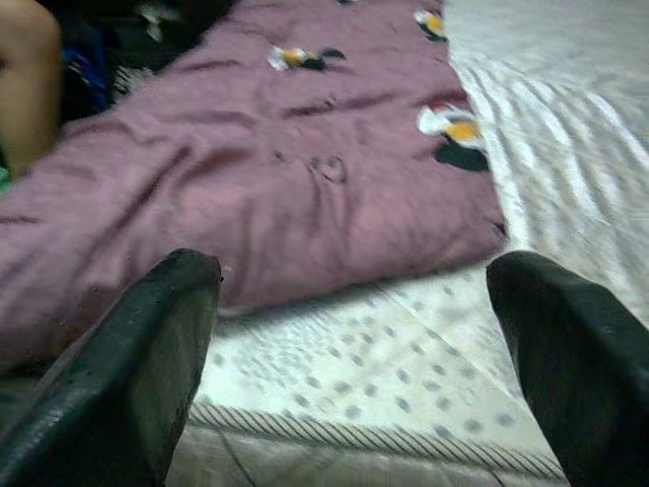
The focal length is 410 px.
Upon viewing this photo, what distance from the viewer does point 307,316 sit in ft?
0.909

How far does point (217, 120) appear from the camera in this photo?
0.470 m

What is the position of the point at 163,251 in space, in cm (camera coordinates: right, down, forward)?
(-8.9, 0.7, 23.2)

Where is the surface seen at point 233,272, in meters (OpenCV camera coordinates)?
(-0.054, 0.021, 0.250)

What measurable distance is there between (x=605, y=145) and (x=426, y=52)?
346 millimetres

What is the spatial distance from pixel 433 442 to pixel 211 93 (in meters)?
0.516

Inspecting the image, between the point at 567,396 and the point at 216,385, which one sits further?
the point at 216,385

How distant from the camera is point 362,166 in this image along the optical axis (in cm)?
31.5

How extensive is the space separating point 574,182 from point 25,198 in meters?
0.511

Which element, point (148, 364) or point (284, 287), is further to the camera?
point (284, 287)

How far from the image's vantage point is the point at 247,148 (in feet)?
1.100

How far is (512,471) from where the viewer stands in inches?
7.94

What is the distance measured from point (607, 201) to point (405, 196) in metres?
0.210

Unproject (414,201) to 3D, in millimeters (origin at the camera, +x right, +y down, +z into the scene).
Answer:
(67, -27, 305)

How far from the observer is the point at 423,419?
0.724 ft

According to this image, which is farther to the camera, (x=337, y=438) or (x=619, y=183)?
(x=619, y=183)

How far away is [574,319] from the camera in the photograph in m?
0.068

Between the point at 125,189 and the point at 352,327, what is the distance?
161 millimetres

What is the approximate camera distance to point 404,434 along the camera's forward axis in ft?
0.706

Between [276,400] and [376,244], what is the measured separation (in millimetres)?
118

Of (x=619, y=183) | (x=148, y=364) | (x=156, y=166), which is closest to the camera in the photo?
(x=148, y=364)

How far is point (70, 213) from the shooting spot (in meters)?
0.227

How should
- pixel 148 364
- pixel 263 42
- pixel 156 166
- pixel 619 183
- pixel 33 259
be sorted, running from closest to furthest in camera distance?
pixel 148 364
pixel 33 259
pixel 156 166
pixel 619 183
pixel 263 42
